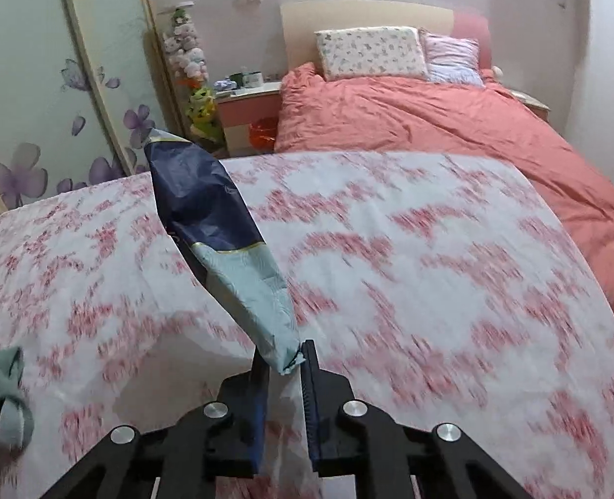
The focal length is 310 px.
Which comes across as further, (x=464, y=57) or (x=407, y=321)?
(x=464, y=57)

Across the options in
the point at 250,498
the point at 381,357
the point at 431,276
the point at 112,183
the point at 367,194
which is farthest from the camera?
the point at 112,183

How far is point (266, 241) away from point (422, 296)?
0.109 m

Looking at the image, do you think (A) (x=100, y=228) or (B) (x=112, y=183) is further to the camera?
(B) (x=112, y=183)

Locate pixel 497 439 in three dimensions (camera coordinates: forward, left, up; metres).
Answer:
(0.101, -0.092, -0.085)

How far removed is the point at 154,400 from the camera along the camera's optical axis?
128mm

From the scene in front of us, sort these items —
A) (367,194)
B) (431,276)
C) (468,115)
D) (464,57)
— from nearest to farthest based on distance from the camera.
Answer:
(431,276) < (367,194) < (468,115) < (464,57)

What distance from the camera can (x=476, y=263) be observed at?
0.602 feet

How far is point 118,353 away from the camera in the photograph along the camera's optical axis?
5.88 inches

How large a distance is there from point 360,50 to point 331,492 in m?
2.020

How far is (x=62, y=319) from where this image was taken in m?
0.170

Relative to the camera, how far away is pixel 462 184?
254mm

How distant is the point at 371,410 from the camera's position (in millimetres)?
72

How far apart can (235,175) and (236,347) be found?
185 millimetres

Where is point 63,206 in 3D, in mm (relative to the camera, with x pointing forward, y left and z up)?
(306, 317, 66)

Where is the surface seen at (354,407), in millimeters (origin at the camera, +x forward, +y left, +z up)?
(73, -13, -42)

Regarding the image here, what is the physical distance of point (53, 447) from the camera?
100 millimetres

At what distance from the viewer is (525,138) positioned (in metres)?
1.019

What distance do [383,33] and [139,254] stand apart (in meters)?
2.016

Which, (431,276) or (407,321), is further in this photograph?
(431,276)

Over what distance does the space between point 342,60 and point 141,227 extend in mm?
1803

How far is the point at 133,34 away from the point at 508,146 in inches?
83.40

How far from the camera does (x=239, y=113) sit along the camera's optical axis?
1.766 meters
